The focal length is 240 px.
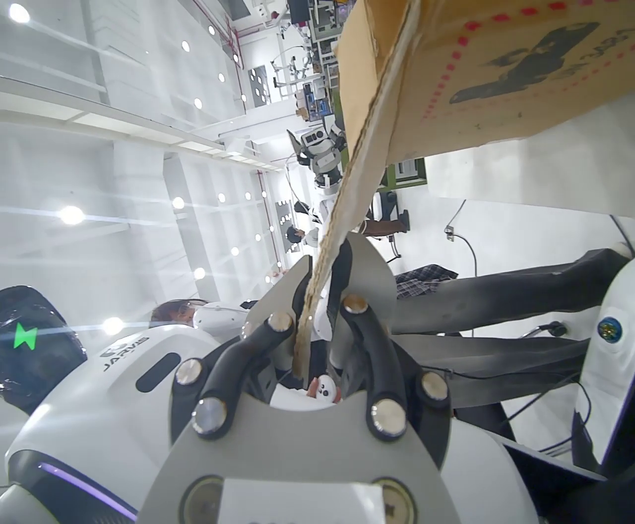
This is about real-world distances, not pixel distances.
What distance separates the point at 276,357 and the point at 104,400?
30.9 centimetres

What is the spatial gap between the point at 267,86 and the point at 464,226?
6.88m

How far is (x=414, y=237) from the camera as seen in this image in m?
2.70

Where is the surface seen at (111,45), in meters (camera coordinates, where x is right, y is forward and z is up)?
(-2.883, 3.216, 3.180)

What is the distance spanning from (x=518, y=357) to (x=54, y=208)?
13.026 ft

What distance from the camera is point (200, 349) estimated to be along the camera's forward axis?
0.37m

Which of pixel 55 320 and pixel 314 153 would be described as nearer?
pixel 55 320

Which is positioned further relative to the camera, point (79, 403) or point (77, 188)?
point (77, 188)

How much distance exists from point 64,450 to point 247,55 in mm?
8391

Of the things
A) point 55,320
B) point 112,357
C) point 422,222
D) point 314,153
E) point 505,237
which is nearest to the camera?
point 112,357

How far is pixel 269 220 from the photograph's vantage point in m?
7.50

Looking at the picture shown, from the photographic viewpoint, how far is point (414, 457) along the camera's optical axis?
51 millimetres

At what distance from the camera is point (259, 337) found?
0.263ft

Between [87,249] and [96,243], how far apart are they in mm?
145

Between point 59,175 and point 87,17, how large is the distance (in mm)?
2403

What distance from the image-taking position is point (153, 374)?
0.31 metres

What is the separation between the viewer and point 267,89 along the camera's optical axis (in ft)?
20.87

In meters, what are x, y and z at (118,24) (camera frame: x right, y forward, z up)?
(-2.868, 3.267, 3.623)

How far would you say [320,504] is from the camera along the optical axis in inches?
1.75

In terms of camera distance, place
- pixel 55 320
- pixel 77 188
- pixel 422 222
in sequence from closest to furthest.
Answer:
pixel 55 320, pixel 422 222, pixel 77 188

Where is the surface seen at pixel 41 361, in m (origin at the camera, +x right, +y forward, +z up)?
(-0.412, 0.346, -0.162)

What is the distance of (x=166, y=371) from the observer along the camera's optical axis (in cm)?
31.8

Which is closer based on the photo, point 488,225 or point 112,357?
point 112,357
